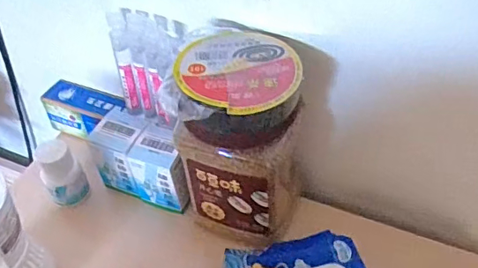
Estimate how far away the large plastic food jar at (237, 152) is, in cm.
42.1
